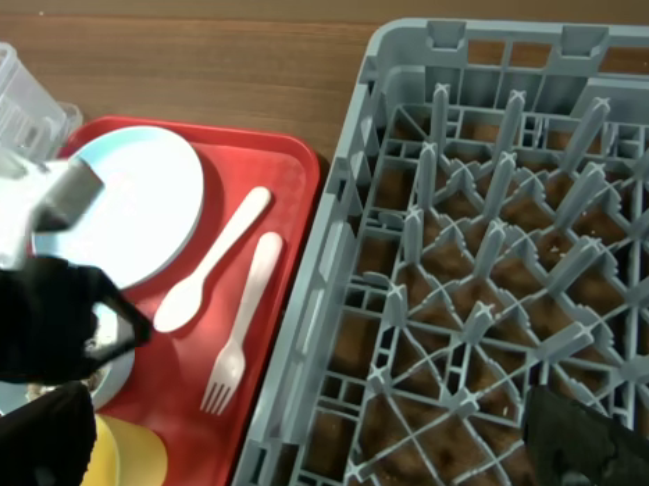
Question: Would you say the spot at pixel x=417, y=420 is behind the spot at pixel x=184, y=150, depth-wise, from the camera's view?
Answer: No

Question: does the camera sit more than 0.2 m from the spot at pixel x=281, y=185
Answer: Yes

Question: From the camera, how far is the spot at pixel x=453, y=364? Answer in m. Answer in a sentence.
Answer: The image puts the spot at pixel x=453, y=364 at a depth of 0.328 m.

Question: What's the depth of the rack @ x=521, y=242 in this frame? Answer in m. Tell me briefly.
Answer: The rack @ x=521, y=242 appears at a camera distance of 0.336 m.

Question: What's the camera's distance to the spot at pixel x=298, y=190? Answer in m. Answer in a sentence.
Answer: From the lens, the spot at pixel x=298, y=190 is about 0.416 m away.

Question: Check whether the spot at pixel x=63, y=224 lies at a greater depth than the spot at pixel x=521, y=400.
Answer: No

